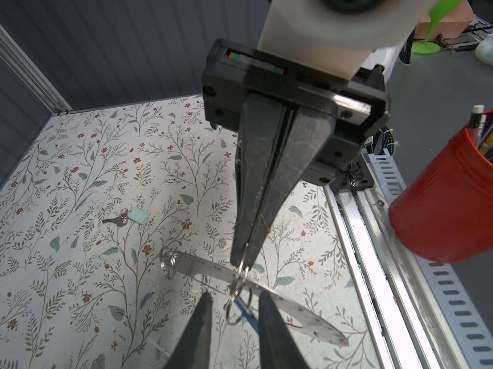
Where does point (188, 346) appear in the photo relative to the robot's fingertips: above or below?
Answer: below
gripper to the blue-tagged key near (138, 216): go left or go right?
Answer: left
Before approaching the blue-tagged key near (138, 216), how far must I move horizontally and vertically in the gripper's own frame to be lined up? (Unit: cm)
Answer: 17.6 left, 13.7 down
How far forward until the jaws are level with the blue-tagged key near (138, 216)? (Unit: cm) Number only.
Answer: 26.6
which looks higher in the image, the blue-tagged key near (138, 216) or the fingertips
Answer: the blue-tagged key near (138, 216)
